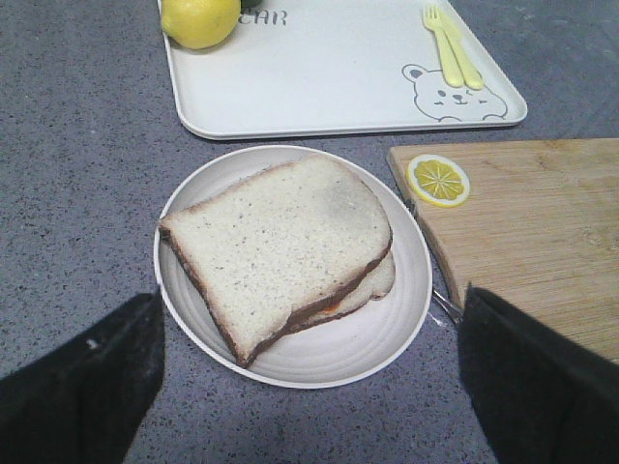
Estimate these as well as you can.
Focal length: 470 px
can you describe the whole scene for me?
a sandwich sits on a round white plate on a dark speckled surface. above it is a white tray with a bear face drawing, a yellow fork and another yellow utensil, plus a rounded yellow object at the top left. to the right there's a wooden board with a lemon slice design on its corner.

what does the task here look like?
making a sandwich

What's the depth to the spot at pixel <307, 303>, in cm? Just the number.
29.3

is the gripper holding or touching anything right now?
no, it doesn't seem to be

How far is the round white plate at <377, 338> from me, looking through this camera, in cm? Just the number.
33.0

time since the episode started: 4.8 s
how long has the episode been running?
4.8 s

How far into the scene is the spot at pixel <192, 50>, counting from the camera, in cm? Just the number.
48.2

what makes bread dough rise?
yeast

